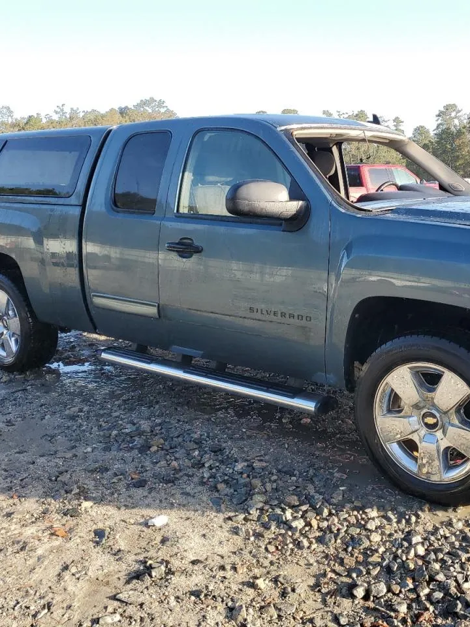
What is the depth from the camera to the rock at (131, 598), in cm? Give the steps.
Edge pixels: (114, 596), (143, 600)
Real size parallel to the image plane ~ 11.6 cm
Size in the image = sqrt((143 - 114)**2 + (600 - 596)**2) = 29 px
Focal length ~ 660 px
Distance = focal length * real size / size in the image = 660 * 11.6 / 29 = 264.0 cm
